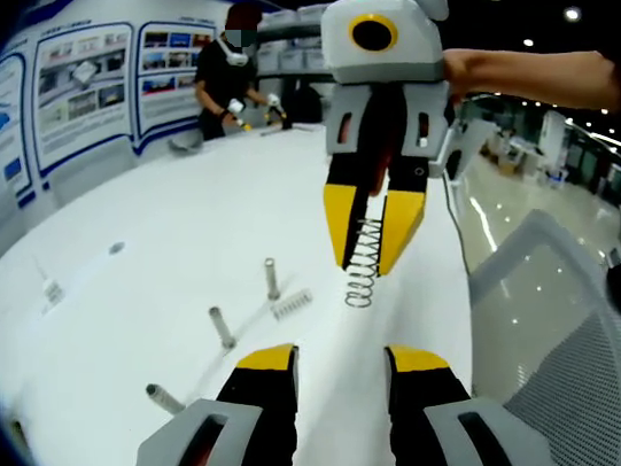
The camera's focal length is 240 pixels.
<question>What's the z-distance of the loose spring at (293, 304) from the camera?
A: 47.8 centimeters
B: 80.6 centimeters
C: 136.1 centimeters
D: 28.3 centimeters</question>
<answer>D</answer>
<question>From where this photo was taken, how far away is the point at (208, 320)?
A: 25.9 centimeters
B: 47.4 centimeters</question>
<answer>A</answer>
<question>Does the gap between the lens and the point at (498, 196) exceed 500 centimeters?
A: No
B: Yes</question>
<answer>A</answer>
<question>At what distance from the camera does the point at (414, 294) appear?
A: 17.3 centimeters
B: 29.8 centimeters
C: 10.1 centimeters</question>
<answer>B</answer>
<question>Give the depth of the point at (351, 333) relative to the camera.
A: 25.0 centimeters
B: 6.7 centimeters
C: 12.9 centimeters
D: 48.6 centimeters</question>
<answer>A</answer>
